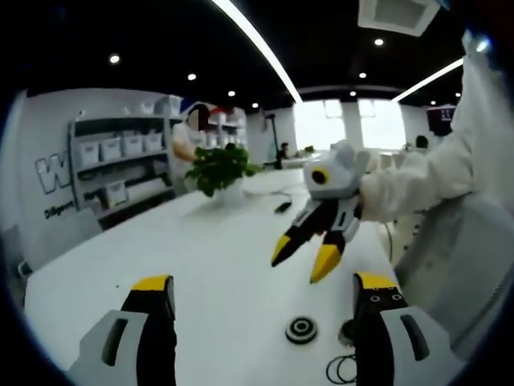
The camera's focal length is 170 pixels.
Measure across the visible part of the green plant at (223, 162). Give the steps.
Actual span ≈ 28.5 cm
Edges: (192, 178), (246, 151)
Span in pixels = √((246 − 192)² + (178 − 151)²) = 60 px
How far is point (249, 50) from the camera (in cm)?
225.3
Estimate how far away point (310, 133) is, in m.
4.80
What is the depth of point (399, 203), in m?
0.23
